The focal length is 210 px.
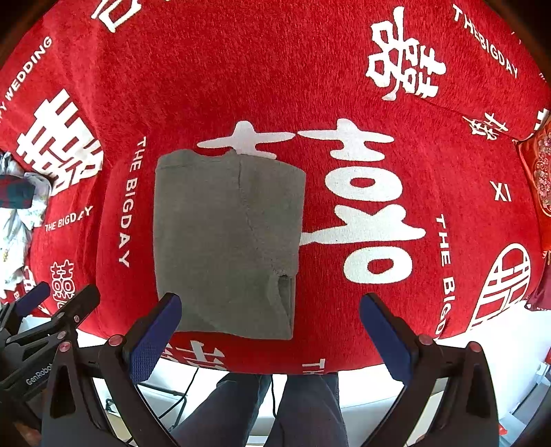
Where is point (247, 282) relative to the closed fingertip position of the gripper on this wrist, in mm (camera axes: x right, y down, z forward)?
(-31, 27, 140)

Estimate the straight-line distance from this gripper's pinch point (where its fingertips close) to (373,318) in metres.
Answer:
0.06

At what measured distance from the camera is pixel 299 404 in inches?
12.02

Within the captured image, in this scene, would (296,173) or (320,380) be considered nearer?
(296,173)

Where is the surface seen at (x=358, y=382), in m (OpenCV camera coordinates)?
(0.431, 0.722, 0.779)

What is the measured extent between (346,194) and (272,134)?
0.17 meters

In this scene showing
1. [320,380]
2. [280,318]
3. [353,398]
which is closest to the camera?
[280,318]

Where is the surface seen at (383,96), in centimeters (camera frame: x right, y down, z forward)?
(22.1, -26.8, 30.2)

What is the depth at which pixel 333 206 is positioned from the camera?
0.32 metres

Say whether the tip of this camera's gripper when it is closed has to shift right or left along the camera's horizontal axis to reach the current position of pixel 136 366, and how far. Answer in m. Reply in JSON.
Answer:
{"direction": "left", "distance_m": 0.056}

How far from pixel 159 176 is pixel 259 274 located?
23.8cm

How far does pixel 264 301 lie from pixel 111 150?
1.737 feet

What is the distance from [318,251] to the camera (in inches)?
12.15

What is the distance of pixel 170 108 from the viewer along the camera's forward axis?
1.058 ft

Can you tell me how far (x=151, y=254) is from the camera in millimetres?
341

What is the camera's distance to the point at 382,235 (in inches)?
11.89

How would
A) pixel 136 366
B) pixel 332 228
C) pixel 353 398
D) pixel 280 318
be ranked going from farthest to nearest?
pixel 353 398, pixel 332 228, pixel 280 318, pixel 136 366

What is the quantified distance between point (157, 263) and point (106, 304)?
244 mm

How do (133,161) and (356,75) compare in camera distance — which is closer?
(356,75)

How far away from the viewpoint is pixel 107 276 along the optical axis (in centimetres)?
35.8

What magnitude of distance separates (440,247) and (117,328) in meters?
0.69

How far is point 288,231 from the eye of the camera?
0.28 m

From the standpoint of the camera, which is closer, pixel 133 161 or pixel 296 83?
pixel 296 83

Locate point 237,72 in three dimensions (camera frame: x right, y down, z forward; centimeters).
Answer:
(-5.3, -26.5, 26.7)

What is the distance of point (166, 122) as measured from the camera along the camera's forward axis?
1.176ft

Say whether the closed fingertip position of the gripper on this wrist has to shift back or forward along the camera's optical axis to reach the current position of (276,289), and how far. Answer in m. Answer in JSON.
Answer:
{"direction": "forward", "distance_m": 0.129}

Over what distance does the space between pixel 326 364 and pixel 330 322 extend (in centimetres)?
9.1
